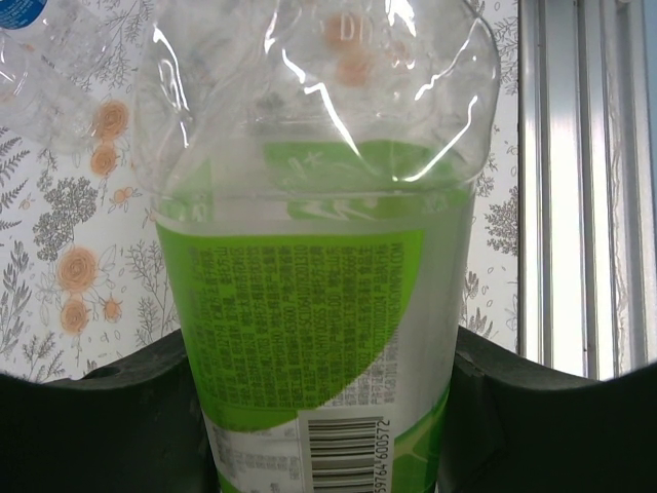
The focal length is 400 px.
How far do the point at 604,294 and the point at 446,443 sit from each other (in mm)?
264

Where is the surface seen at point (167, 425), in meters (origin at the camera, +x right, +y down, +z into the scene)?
(-0.028, 0.031, 0.070)

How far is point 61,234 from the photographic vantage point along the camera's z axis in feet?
1.23

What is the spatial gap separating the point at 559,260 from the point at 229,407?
0.30 meters

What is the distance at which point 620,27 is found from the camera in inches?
12.49

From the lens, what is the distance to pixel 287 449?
6.8cm

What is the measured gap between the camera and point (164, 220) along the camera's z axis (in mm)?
59

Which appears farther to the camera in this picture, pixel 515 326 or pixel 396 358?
pixel 515 326

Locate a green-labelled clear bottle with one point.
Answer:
[318,309]

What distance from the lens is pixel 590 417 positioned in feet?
0.15

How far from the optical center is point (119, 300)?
1.160 ft

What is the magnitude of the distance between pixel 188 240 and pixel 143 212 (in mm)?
342

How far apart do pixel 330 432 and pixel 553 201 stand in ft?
0.99

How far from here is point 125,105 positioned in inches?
15.28

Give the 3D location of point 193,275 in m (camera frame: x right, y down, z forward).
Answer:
(-0.019, 0.004, 0.059)

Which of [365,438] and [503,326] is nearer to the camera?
[365,438]

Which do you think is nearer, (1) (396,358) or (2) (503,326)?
(1) (396,358)

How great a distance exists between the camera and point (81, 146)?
15.30 inches
